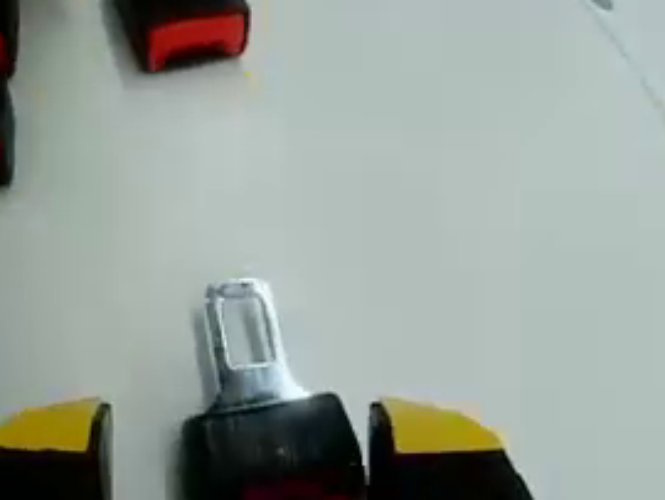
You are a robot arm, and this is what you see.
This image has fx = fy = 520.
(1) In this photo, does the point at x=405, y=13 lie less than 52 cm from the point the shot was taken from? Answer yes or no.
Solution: Yes
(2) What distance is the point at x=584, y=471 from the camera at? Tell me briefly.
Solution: About 20.0 cm.
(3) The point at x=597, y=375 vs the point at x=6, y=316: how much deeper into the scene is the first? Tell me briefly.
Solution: Around 7.7 cm, I think.
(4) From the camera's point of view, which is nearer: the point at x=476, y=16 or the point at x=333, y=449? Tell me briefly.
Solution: The closer one is the point at x=333, y=449.
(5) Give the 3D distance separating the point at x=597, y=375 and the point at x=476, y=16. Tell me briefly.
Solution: I'd say 23.5 cm.
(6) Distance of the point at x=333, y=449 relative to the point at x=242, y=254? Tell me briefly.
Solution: It's about 8.1 cm.
